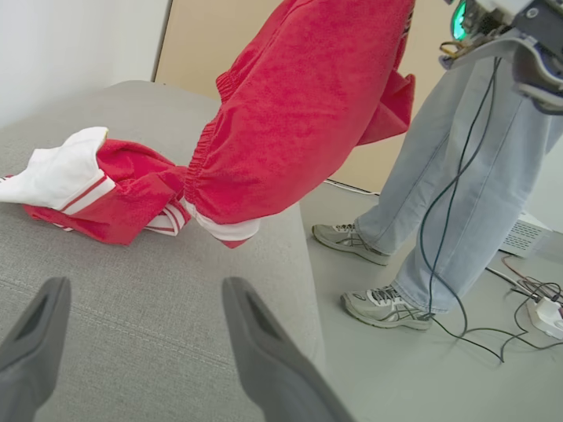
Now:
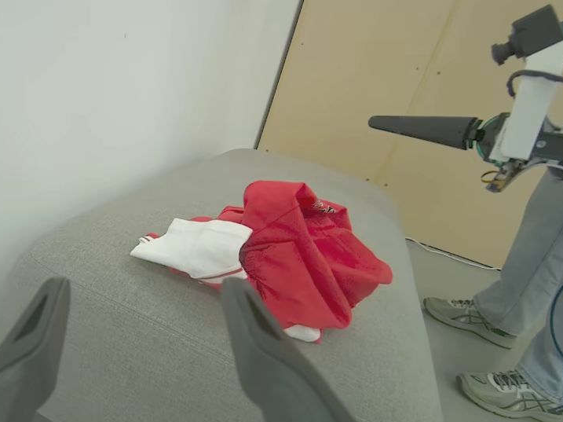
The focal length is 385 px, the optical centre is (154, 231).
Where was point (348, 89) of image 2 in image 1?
[242, 20]
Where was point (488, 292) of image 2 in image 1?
[367, 216]
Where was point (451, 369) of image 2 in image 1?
[335, 290]
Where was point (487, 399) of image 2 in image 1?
[366, 314]
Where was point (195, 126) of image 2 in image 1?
[80, 55]
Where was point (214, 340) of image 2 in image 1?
[84, 298]
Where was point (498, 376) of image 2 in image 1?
[375, 292]
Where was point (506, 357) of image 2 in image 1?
[382, 274]
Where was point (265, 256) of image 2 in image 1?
[133, 196]
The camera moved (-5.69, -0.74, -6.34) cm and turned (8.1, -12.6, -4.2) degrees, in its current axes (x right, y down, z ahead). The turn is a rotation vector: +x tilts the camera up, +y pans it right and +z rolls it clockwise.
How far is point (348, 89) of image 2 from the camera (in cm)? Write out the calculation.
Match in image 1: (242, 20)
Lens distortion: small
Corrected for the turn = (242, 20) rotated by (-8.1, 12.6, 4.2) degrees = (342, 83)
Shift in x = 342 - 348 = -6 px, too small to triangulate
Depth by eye: about 160.3 cm
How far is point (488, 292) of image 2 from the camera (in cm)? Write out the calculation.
Match in image 1: (367, 216)
Lens distortion: too large to triangulate
Depth by eye: about 108.4 cm
